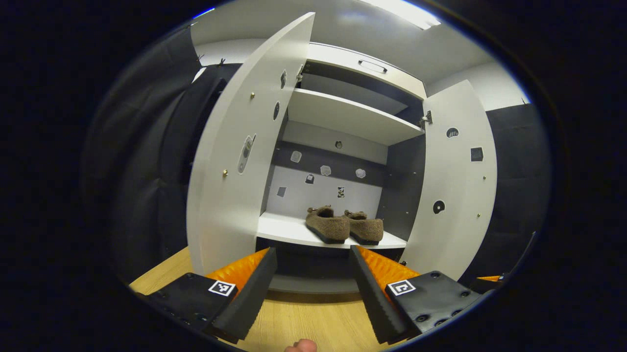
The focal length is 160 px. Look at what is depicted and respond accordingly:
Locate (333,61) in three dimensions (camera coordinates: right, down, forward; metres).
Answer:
(0.055, -0.345, 0.296)

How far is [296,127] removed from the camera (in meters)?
0.52

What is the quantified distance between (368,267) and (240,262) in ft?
0.34

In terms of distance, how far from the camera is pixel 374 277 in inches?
3.23

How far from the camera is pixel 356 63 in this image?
0.993 feet

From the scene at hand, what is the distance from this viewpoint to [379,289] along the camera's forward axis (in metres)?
0.07

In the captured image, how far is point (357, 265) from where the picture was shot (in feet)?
0.37

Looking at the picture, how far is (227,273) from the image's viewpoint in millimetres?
82

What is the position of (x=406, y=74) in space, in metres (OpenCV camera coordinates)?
(0.301, -0.378, 0.323)

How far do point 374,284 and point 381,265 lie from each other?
0.091 ft

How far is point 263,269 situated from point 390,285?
0.09 metres

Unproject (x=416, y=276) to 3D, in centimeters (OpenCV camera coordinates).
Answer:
(6.7, 7.2, 6.5)

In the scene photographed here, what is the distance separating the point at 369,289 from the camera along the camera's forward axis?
0.07 meters

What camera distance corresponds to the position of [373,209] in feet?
1.92

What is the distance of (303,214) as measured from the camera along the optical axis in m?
0.55
